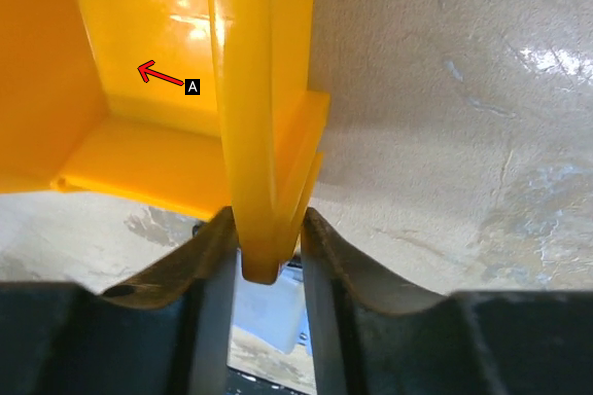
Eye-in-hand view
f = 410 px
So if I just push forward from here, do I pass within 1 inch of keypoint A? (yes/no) No.
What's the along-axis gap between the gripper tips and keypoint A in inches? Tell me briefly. About 2.4 inches along the axis.
